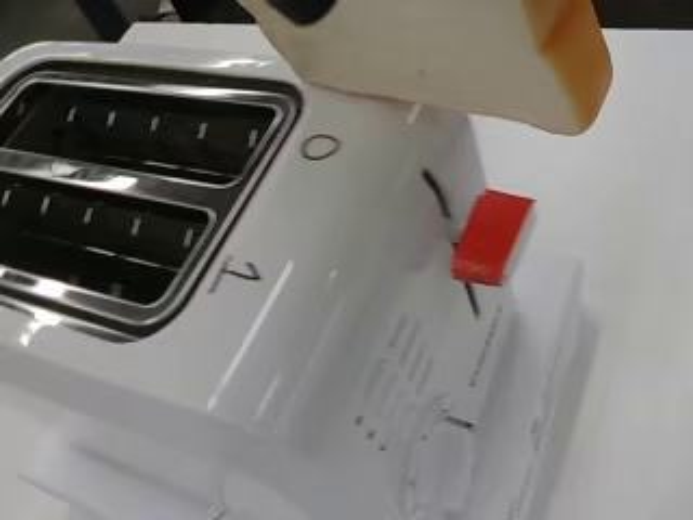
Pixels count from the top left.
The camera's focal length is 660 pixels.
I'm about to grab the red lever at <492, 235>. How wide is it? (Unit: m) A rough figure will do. Around 0.02 metres.
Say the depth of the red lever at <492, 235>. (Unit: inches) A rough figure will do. Around 9 inches.
